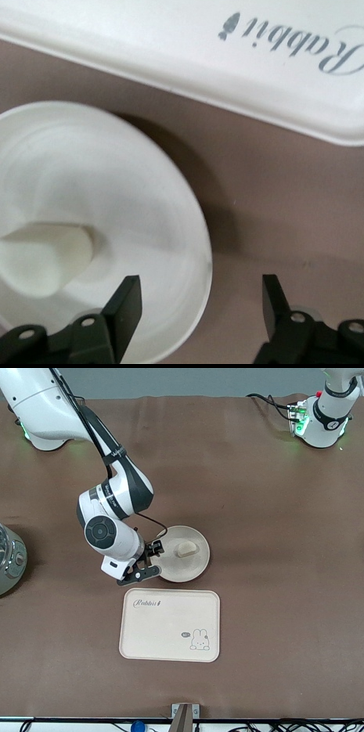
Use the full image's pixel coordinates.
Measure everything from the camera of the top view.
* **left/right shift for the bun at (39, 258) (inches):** left 4.3
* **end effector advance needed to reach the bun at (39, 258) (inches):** 1.4
